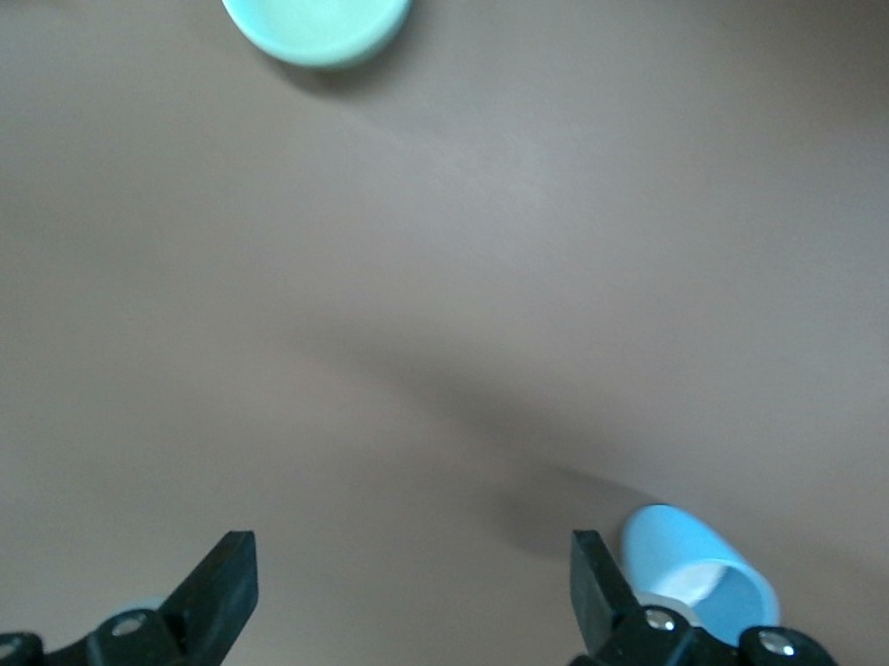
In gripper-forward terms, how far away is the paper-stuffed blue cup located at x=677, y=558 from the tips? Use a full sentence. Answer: The paper-stuffed blue cup located at x=677, y=558 lies ahead of the gripper tips, along the gripper axis, by 17.5cm.
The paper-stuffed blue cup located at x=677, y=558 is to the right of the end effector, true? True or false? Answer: true
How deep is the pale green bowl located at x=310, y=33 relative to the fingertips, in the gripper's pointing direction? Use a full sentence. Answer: The forward offset of the pale green bowl located at x=310, y=33 from the gripper's fingertips along the tool axis is 24.9cm.
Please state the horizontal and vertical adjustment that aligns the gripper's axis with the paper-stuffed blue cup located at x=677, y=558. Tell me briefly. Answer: It's 15.8cm right and 9.6cm down.
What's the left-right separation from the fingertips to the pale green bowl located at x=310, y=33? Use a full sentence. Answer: For the fingers to line up with the pale green bowl located at x=310, y=33, the hand should shift 9.1cm left.
